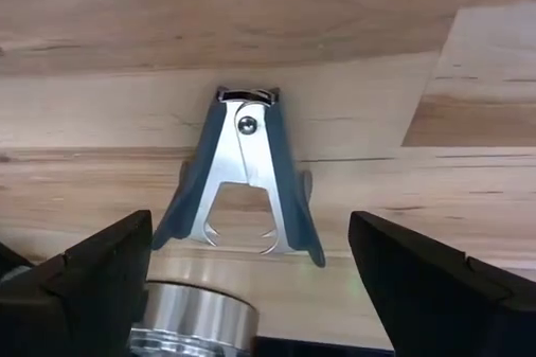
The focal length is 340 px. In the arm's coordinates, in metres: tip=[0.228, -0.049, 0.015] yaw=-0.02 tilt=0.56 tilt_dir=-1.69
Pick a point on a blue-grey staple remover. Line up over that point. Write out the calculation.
Blue-grey staple remover: pixel (239, 177)
Spot straight below the gripper: (250, 166)
Offset right in the picture ≈ -0.004 m
Offset up in the picture ≈ 0.021 m, ignoring height (the point only appears below the landing spot because of the viewpoint)
Picture right, in the arm's axes = (cos(yaw), sin(yaw)) = (cos(-0.02), sin(-0.02)) = (1.000, -0.020)
Picture up, in the arm's axes = (-sin(yaw), cos(yaw)) = (0.020, 1.000)
Move = offset right · picture right + offset up · picture up = -0.004 · (1.000, -0.020) + 0.021 · (0.020, 1.000) = (-0.004, 0.021) m
New position = tip + move = (0.228, -0.049) + (-0.004, 0.021) = (0.224, -0.028) m
Distance to move = √((-0.004)² + 0.021²) = 0.021 m
Already lined up (within 0.02 m)? 0.021 ≥ 0.02, so no
